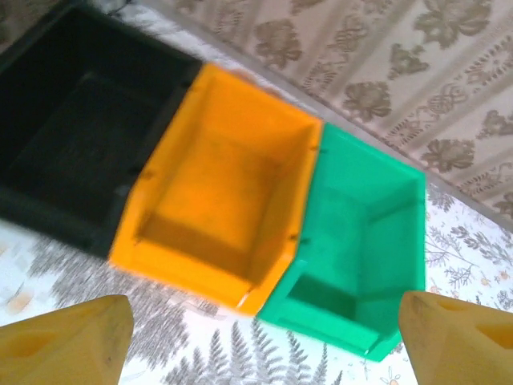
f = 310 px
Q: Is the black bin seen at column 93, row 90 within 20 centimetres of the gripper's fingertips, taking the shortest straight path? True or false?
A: False
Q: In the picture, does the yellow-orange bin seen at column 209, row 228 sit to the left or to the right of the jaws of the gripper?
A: Left
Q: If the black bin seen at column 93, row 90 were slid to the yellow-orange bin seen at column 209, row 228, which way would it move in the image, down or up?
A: Down
